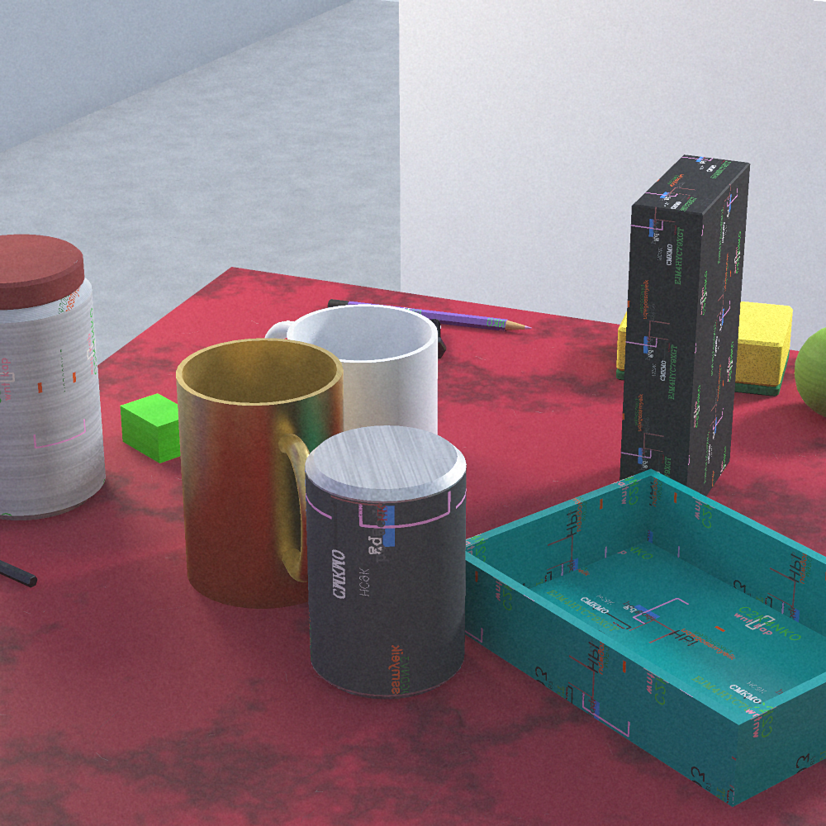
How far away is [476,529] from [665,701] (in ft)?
0.76

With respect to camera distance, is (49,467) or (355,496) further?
(49,467)

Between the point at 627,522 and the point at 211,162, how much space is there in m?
3.73

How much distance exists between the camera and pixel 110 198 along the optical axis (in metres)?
4.49

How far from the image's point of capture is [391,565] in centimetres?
92.8

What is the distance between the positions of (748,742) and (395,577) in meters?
0.17

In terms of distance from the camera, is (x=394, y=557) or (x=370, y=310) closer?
(x=394, y=557)

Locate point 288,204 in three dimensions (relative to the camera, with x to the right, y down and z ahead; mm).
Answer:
(-268, -450, 4449)

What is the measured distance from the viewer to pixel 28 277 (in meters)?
1.07

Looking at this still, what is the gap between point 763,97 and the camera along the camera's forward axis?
1631mm

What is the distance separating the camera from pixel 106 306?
154.44 inches

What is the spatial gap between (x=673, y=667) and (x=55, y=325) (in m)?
0.37

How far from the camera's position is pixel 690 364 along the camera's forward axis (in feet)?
3.51

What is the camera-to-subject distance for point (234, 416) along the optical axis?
994 mm

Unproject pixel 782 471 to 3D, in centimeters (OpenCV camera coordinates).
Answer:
(21.1, 3.3, 117.6)

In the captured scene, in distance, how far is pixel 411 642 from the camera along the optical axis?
94.7cm

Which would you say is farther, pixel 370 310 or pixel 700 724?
pixel 370 310

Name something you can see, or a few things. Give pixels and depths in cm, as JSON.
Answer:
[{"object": "can", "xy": [386, 560], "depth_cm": 92.6}, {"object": "mug", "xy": [253, 464], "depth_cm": 100.4}]
